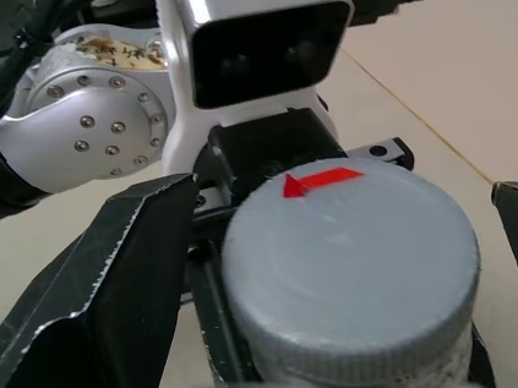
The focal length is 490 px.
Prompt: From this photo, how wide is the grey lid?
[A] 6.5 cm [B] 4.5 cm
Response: B

